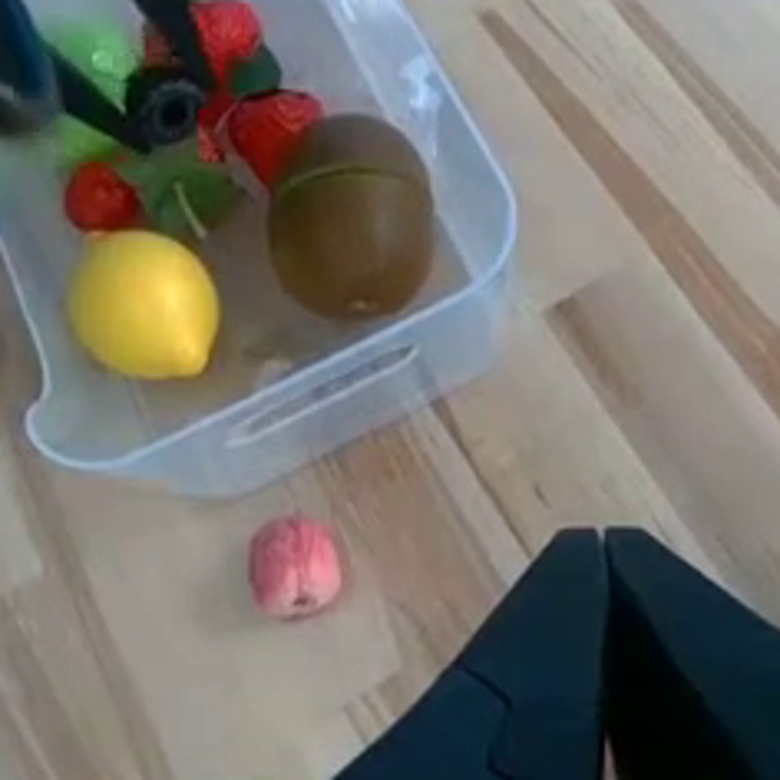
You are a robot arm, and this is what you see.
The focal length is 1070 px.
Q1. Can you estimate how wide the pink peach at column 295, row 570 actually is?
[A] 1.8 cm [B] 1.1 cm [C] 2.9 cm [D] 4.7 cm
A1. [C]

